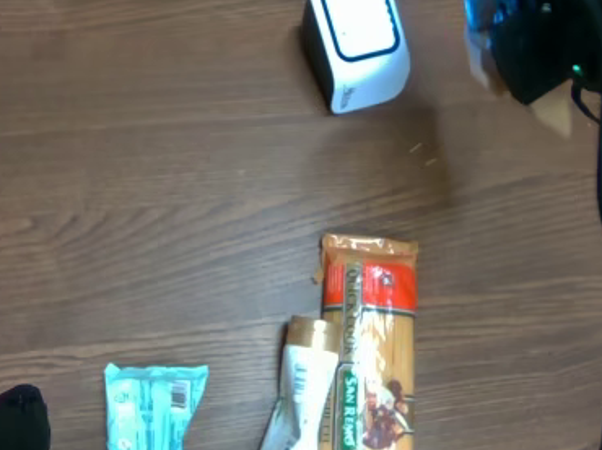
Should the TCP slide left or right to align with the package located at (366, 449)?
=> right
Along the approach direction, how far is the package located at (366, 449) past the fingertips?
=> 249 millimeters
